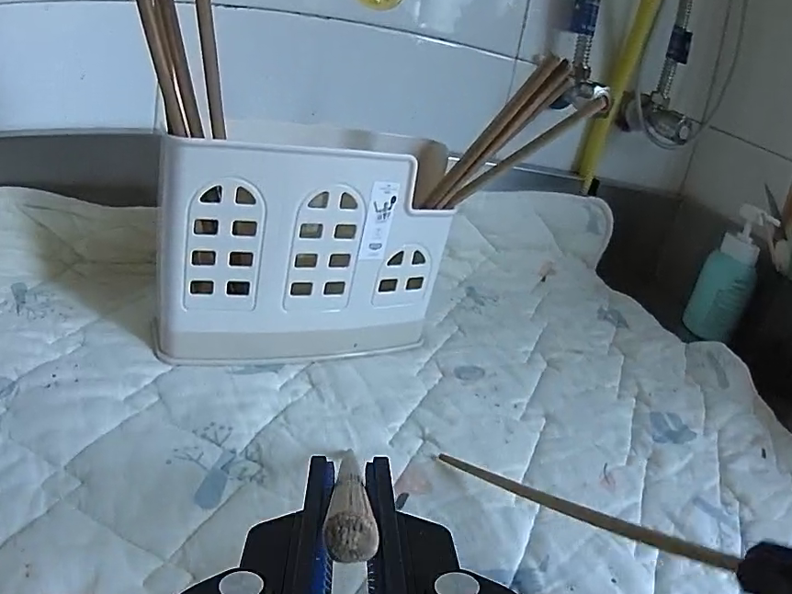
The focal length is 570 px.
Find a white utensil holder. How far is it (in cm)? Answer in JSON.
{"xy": [299, 244], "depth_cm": 33.3}
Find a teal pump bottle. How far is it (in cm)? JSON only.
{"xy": [727, 278], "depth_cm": 52.3}
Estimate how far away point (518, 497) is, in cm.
29.1
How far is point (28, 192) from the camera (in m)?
0.380
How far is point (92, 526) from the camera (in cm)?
22.4
